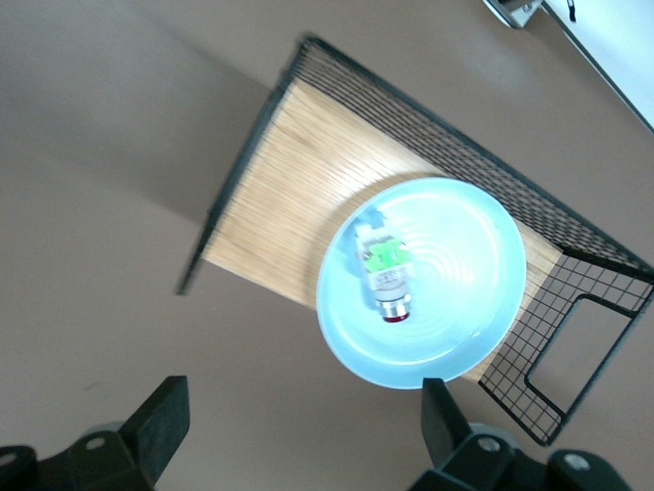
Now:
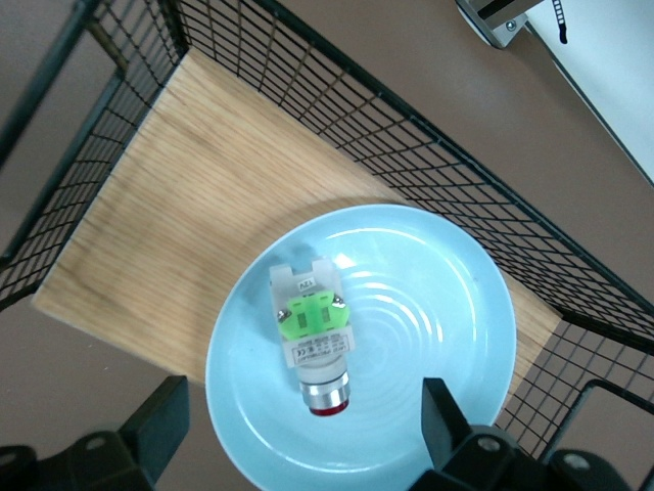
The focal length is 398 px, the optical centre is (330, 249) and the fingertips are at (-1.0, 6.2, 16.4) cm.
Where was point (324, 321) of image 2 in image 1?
[394, 259]
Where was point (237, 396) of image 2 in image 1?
[335, 313]
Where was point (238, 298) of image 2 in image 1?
[333, 248]
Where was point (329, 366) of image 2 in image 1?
[397, 289]
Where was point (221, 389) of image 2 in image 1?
[326, 310]
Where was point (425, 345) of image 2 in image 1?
[461, 274]
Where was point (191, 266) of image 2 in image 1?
[301, 227]
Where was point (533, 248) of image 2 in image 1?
[534, 204]
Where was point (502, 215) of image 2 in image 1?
[512, 185]
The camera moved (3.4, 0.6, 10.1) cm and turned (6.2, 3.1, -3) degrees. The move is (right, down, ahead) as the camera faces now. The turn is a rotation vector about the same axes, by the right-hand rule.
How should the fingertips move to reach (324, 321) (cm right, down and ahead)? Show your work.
Same point in image 1: (394, 259)
Lens distortion: small
Corrected for the turn = (394, 259) rotated by (-6.2, -3.1, 3) degrees = (371, 305)
Parallax in x = 371 - 324 = 47 px
Pixels from centre = 371 - 330 = 41 px
Depth = (focal length * move right - pixels from centre * move ahead) / parallax = (398 * 3.4 - 41 * 10.1) / 47 = (1353.2 - 414.1) / 47 = 939.1 / 47 = 20.0 cm
Right of the camera = (x - centre x) * depth / focal length = (324 - 330) * 20.0 / 398 = -0.3 cm
Down from the camera = (y - centre y) * depth / focal length = (321 - 249) * 20.0 / 398 = 3.6 cm
Offset = (right, down, depth) - fingertips = (-0.3, 3.6, 20.0) - (-1.0, 6.2, 16.4) = (0.7, -2.6, 3.6) cm
Would the fingertips close on that exact spot? no
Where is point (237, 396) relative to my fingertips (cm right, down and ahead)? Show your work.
Same point in image 1: (335, 313)
Lens distortion: small
Corrected for the turn = (335, 313) rotated by (-6.2, -3.1, 3) degrees = (309, 358)
Parallax in x = 309 - 237 = 72 px
Pixels from centre = 309 - 330 = -21 px
Depth = (focal length * move right - pixels from centre * move ahead) / parallax = (398 * 3.4 - (-21) * 10.1) / 72 = (1353.2 - (-212.1)) / 72 = 1565.3 / 72 = 21.7 cm
Right of the camera = (x - centre x) * depth / focal length = (237 - 330) * 21.7 / 398 = -5.1 cm
Down from the camera = (y - centre y) * depth / focal length = (396 - 249) * 21.7 / 398 = 8.0 cm
Offset = (right, down, depth) - fingertips = (-5.1, 8.0, 21.7) - (-1.0, 6.2, 16.4) = (-4.1, 1.8, 5.3) cm
Would the fingertips close on that exact spot? no
